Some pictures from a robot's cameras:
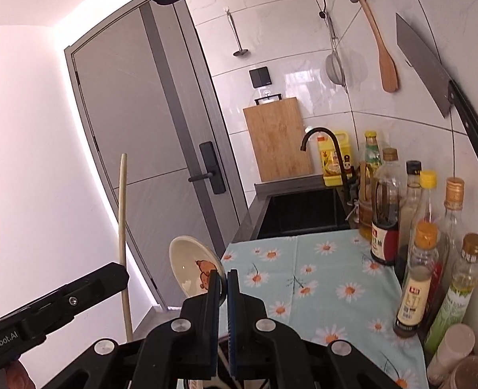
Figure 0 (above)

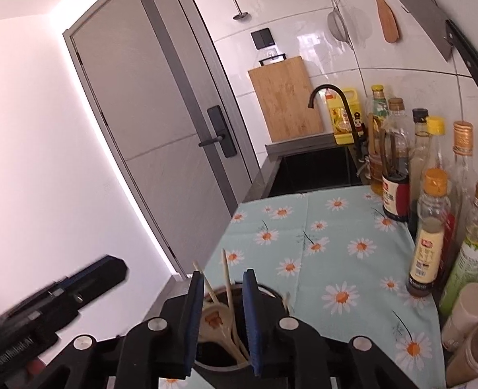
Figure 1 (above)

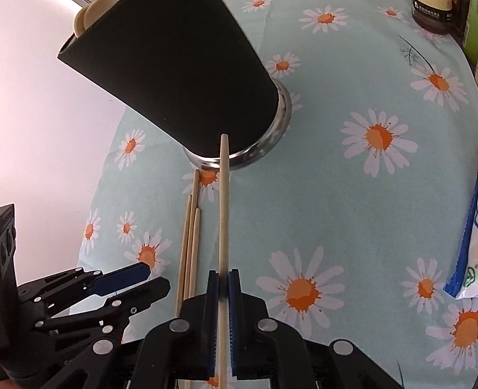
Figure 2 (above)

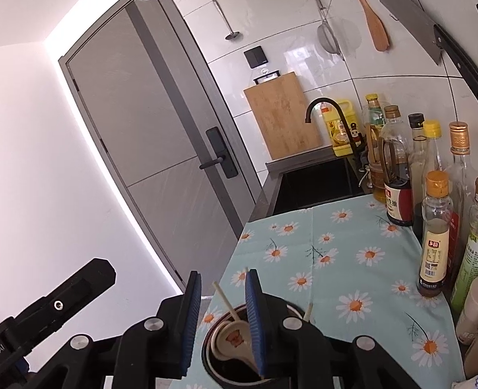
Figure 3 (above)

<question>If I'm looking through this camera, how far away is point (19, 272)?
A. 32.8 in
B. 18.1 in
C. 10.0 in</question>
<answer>A</answer>
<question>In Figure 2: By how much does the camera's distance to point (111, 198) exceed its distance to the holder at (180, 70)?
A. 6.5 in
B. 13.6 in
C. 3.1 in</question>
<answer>A</answer>
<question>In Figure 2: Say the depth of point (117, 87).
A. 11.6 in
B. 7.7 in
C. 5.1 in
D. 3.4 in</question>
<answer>C</answer>
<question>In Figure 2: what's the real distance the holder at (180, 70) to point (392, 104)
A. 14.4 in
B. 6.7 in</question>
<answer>B</answer>
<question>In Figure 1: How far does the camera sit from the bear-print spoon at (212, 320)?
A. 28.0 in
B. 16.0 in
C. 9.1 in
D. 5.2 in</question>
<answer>C</answer>
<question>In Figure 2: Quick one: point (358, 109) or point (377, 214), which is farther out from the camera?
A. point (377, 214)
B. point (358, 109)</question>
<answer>B</answer>
